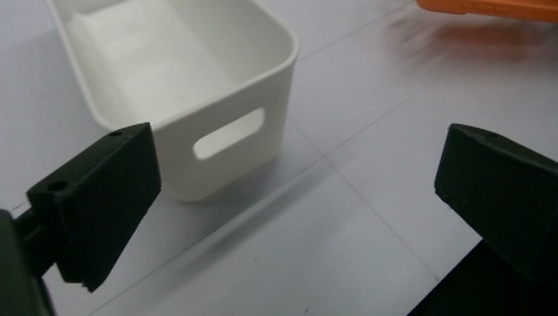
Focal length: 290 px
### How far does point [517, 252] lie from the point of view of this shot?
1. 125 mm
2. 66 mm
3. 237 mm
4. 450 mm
2

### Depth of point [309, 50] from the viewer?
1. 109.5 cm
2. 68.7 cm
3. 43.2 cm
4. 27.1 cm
4

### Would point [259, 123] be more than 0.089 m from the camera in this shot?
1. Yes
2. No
1

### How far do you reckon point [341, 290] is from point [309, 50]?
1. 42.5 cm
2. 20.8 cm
2

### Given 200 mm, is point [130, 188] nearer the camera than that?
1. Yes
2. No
1

